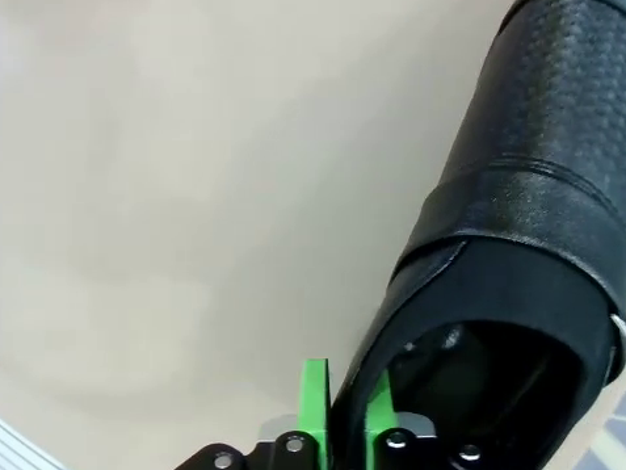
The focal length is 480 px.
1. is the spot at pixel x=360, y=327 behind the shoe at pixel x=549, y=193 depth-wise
yep
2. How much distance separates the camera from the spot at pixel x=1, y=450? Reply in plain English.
That's 0.517 meters.
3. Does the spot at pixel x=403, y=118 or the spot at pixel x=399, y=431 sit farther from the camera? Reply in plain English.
It would be the spot at pixel x=403, y=118.
